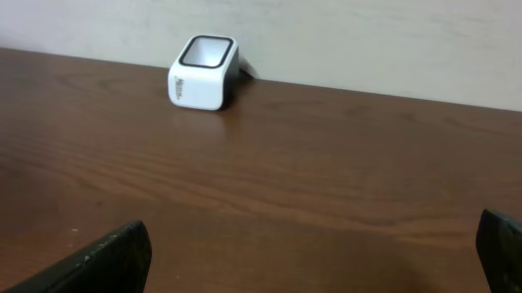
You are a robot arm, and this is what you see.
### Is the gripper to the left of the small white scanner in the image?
no

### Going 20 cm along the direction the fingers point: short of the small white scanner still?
yes

